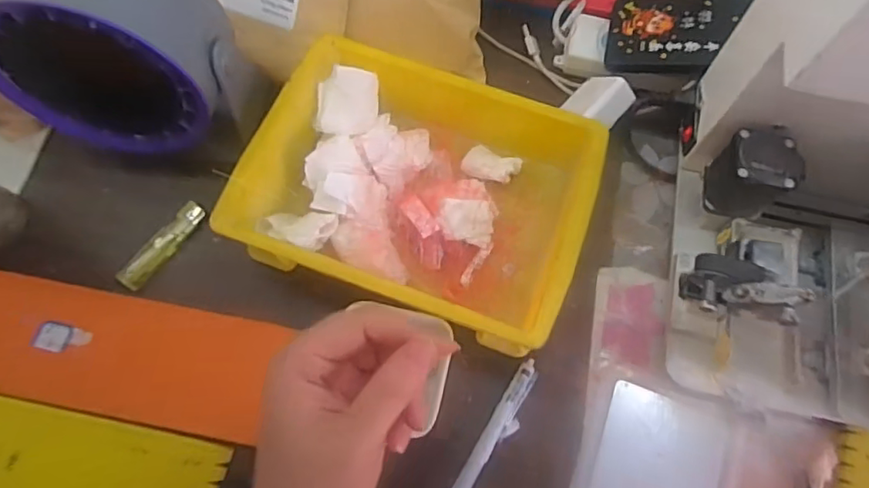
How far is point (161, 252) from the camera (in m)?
0.452
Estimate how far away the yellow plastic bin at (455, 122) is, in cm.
45.5
